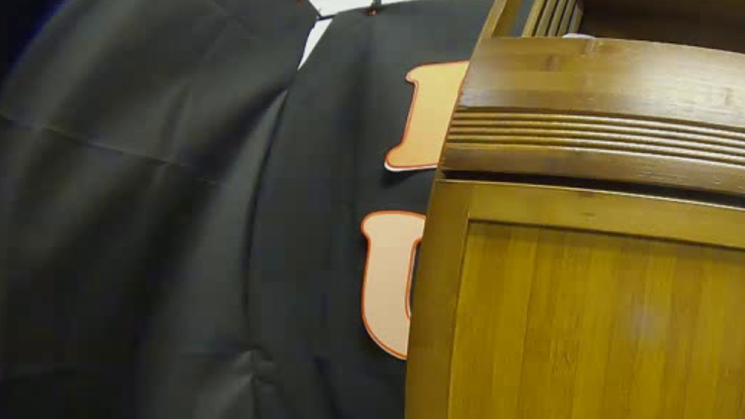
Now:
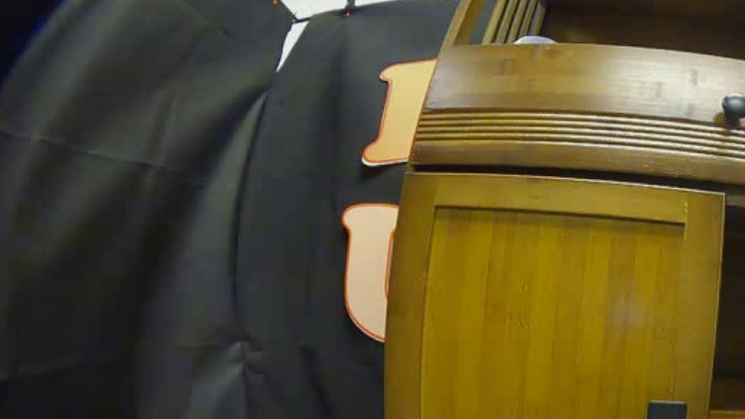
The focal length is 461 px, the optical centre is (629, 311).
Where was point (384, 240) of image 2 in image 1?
[408, 251]
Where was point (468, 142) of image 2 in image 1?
[508, 146]
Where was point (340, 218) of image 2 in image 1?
[359, 226]
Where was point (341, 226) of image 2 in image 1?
[360, 233]
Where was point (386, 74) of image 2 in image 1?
[412, 75]
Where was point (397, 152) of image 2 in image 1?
[425, 157]
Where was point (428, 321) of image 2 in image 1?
[458, 348]
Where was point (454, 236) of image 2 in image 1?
[490, 255]
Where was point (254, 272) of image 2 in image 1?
[268, 279]
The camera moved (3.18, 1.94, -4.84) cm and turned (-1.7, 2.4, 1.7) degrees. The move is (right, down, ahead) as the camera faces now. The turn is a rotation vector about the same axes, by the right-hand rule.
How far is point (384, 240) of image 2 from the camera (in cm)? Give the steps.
In image 1: (408, 251)
Lens distortion: too large to triangulate
Estimated depth ~ 82.6 cm
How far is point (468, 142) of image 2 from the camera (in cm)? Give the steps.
In image 1: (508, 146)
Lens distortion: too large to triangulate
Estimated depth ~ 35.6 cm
